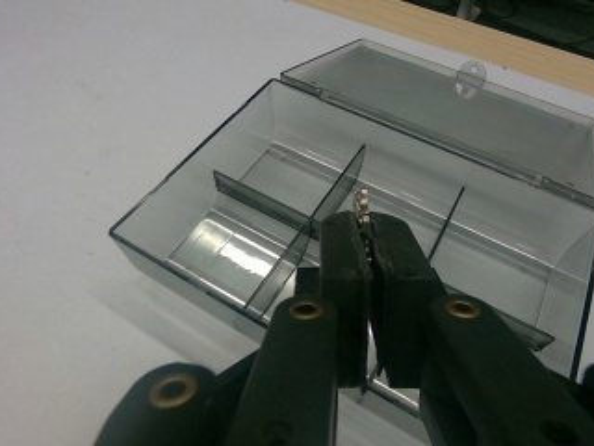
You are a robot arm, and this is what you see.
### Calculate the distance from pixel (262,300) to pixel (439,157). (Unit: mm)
About 117 mm, straight-line.

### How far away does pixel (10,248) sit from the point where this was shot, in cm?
Depth: 22.2 cm.

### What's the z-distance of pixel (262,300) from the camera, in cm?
Maybe 18.8 cm.

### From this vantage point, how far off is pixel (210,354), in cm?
Close to 18.7 cm.

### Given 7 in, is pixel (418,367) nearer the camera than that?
yes

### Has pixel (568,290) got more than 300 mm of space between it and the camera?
no

